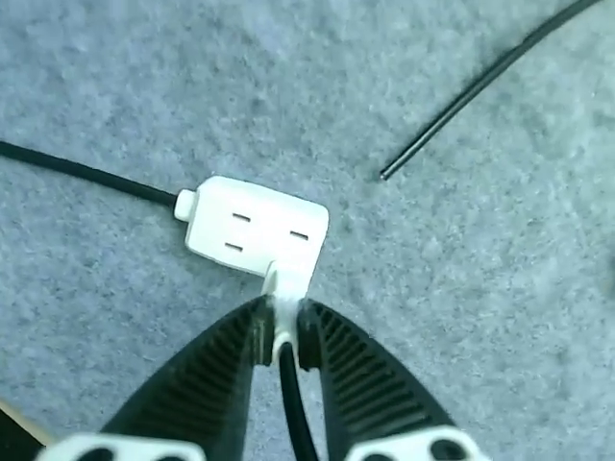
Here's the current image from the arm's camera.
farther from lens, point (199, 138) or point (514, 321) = point (514, 321)
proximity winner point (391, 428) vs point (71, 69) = point (391, 428)
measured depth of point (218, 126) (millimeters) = 160
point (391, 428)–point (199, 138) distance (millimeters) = 122
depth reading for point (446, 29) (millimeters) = 150
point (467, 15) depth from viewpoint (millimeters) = 149
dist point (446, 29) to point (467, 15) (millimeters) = 8
